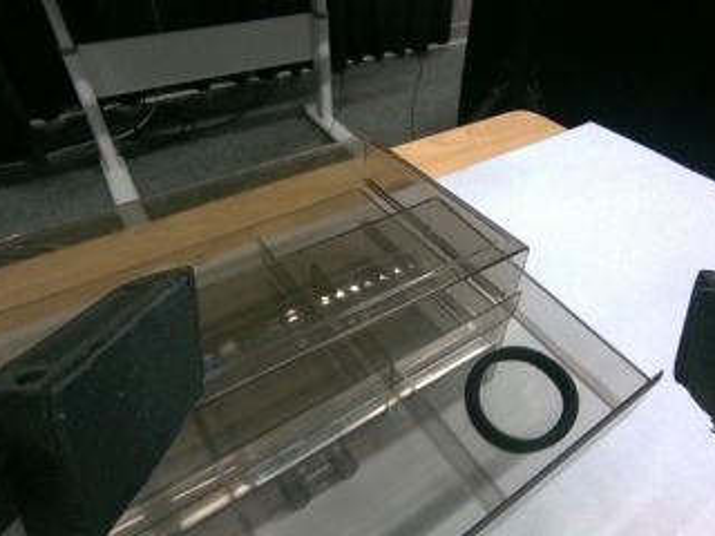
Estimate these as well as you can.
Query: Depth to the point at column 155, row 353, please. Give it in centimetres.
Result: Roughly 7.6 centimetres from the viewpoint.
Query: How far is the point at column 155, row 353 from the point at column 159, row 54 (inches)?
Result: Somewhere around 64.8 inches.
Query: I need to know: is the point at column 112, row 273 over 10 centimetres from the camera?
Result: yes
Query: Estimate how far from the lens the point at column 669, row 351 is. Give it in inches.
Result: That's 11.7 inches.
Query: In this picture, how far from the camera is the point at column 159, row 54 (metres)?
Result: Roughly 1.483 metres.
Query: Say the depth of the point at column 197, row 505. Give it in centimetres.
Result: Roughly 17.0 centimetres from the viewpoint.
